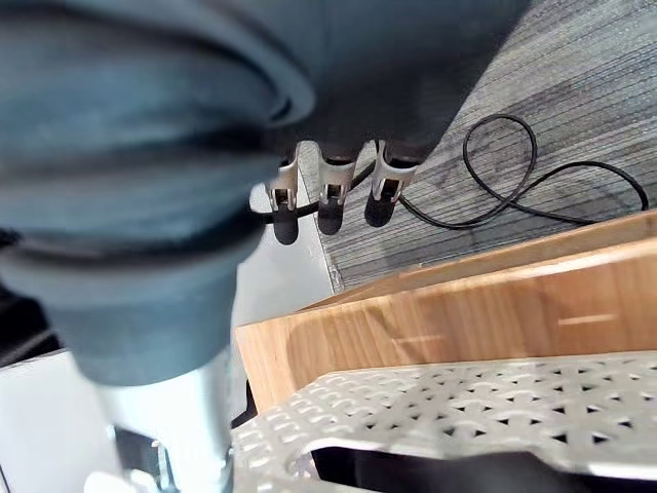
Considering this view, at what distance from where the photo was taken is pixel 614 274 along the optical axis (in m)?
0.116

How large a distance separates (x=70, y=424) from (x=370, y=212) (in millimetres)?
314

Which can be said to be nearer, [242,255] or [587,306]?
[242,255]

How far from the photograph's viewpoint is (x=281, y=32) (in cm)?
3.7

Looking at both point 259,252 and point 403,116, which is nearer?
point 403,116

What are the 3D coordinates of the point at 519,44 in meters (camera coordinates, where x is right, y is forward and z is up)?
(0.285, 0.435, 0.307)

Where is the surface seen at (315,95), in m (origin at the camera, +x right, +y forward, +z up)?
(-0.001, 0.050, 0.026)

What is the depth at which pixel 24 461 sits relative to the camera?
0.237 m

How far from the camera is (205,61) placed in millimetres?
35

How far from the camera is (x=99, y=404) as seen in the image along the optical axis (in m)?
0.286

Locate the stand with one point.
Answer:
(462, 319)

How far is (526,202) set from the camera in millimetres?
463

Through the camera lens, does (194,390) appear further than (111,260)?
Yes

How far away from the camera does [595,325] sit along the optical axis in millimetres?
120

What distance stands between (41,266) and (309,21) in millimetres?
46

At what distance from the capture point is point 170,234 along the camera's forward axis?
4.8cm

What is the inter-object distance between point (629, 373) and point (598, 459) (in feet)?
0.157

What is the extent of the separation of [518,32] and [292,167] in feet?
1.657
